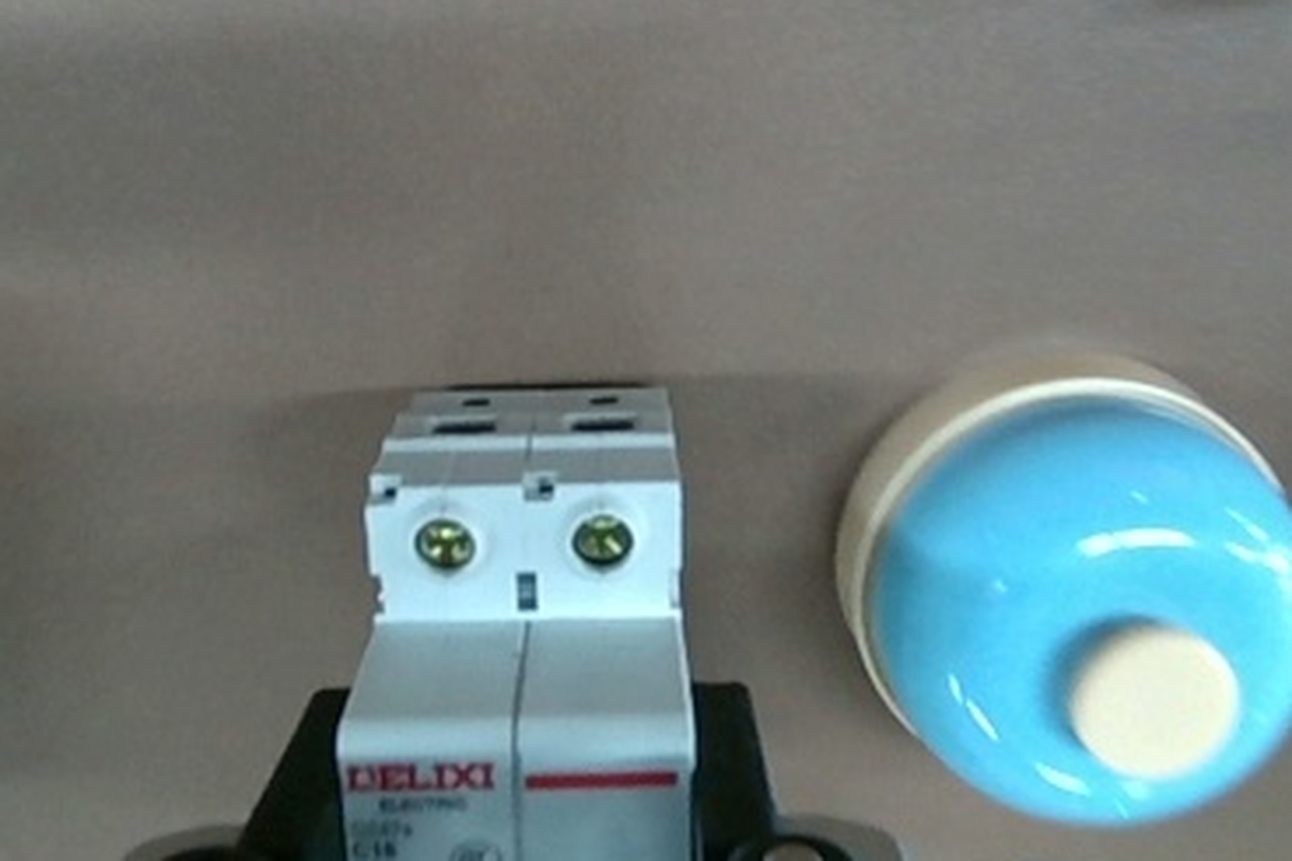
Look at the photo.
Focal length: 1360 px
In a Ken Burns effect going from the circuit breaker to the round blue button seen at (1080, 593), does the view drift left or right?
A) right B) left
A

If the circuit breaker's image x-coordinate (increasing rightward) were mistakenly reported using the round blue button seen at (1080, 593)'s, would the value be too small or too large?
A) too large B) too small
A

